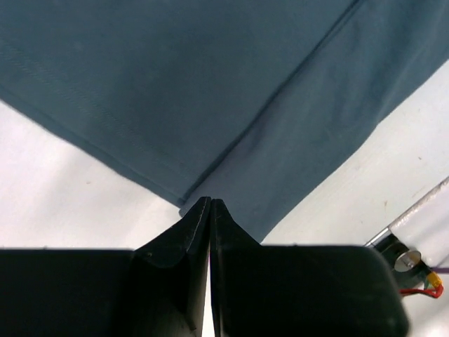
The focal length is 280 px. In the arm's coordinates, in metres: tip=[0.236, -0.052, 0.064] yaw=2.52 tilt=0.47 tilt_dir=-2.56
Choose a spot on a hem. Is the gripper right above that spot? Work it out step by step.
Hem: pixel (156, 175)
Going straight down, the gripper lands at: (201, 167)
Gap right in the picture ≈ -0.032 m
Gap up in the picture ≈ -0.005 m
Picture right, in the arm's axes = (cos(yaw), sin(yaw)) = (cos(2.52), sin(2.52)) = (-0.813, 0.582)
Picture up, in the arm's axes = (-sin(yaw), cos(yaw)) = (-0.582, -0.813)
Move = gap right × picture right + gap up × picture up = -0.032 × (-0.813, 0.582) + (-0.005) × (-0.582, -0.813) = (0.029, -0.015) m
Target = tip + move = (0.236, -0.052) + (0.029, -0.015) = (0.265, -0.067) m
Distance to move = √(0.029² + (-0.015)²) = 0.033 m
Lined up (within 0.02 m)? 0.033 ≥ 0.02, so no
